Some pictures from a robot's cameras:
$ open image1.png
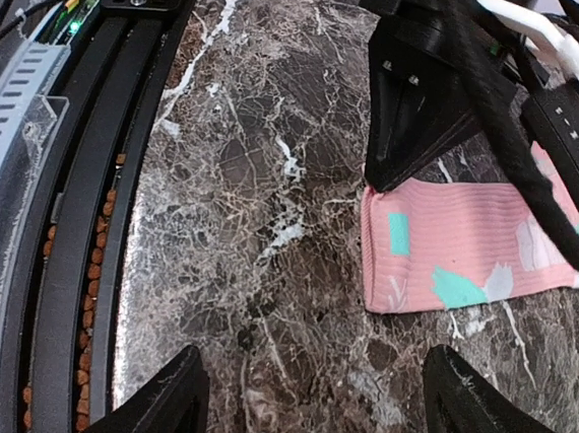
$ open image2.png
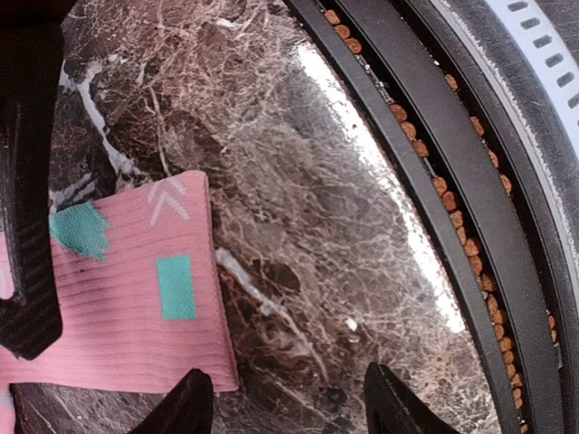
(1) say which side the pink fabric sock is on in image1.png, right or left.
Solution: Right.
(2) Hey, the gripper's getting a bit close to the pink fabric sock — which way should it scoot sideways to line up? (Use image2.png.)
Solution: Left.
